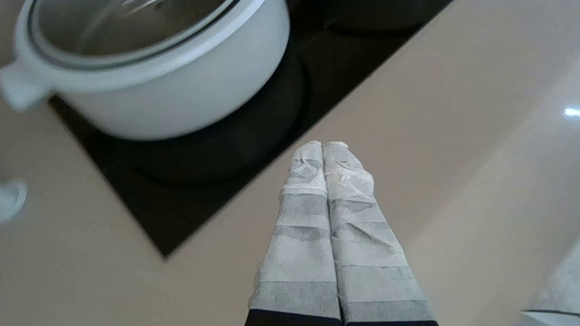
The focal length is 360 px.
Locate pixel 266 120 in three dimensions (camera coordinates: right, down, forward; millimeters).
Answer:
(-28, -51, 448)

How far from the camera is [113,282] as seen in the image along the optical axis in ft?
1.221

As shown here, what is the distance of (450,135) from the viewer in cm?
40.7

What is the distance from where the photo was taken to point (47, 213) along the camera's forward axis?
0.433 m

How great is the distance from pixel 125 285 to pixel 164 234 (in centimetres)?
6.4

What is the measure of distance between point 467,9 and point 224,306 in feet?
1.626

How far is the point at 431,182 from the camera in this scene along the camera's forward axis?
0.378 m

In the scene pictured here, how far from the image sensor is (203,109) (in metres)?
0.423

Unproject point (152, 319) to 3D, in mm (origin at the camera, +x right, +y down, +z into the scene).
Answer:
(-133, 152, 345)

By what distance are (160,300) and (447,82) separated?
0.410 metres

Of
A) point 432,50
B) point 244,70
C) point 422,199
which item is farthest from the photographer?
point 432,50

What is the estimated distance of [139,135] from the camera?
1.453ft

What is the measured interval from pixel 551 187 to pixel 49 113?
635 millimetres

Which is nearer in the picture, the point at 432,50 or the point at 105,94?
the point at 105,94

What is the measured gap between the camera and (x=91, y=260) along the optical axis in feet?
1.278

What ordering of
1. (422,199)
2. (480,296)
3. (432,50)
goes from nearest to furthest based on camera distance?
(480,296) → (422,199) → (432,50)

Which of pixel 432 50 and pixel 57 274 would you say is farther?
pixel 432 50

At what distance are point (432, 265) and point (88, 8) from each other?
0.564 m

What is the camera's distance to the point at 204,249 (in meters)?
0.373

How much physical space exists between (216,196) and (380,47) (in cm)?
29.2

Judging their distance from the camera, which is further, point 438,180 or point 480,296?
point 438,180

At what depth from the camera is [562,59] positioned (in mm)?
437

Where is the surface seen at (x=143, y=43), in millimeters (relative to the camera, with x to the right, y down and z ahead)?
(-215, -176, 537)
